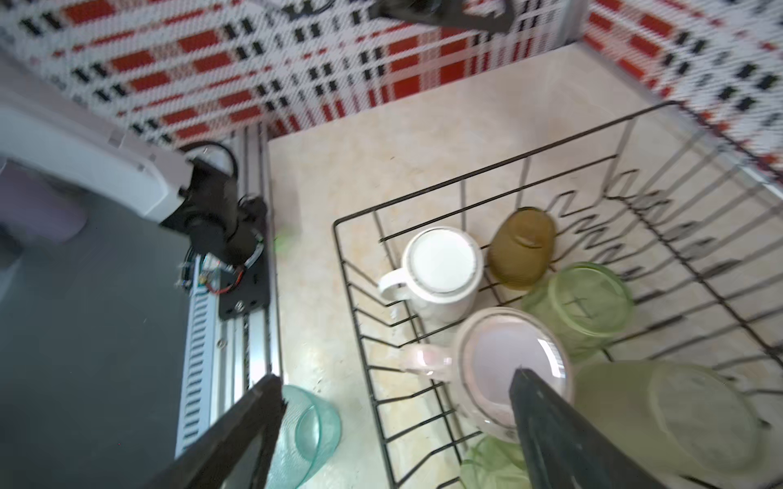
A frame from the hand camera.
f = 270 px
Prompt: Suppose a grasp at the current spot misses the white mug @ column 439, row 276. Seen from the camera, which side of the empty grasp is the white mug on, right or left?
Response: right

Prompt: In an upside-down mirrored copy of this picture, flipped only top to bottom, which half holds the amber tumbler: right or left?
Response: right

